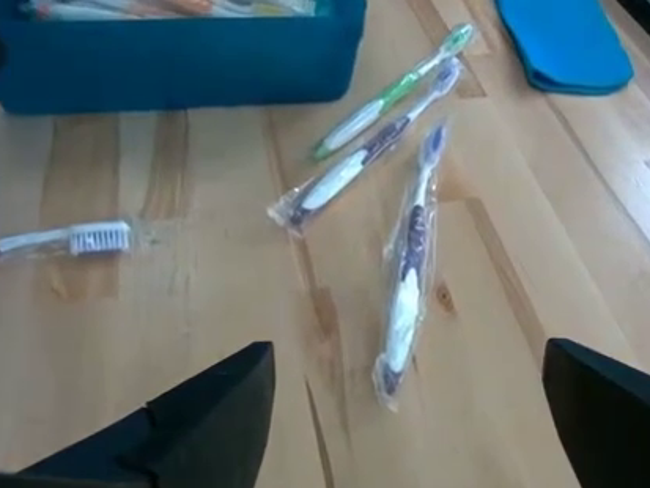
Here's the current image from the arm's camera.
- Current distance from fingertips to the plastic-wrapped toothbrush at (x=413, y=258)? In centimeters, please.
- 18.2 centimeters.
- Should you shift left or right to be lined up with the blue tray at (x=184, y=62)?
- Left.
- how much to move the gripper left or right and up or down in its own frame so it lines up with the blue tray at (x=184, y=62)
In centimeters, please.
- Left by 12.9 centimeters; up by 7.0 centimeters.
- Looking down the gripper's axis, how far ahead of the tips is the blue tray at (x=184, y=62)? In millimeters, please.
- 251 millimeters.
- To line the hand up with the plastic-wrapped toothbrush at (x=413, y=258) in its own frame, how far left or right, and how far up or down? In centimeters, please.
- Right by 1.1 centimeters; down by 3.5 centimeters.
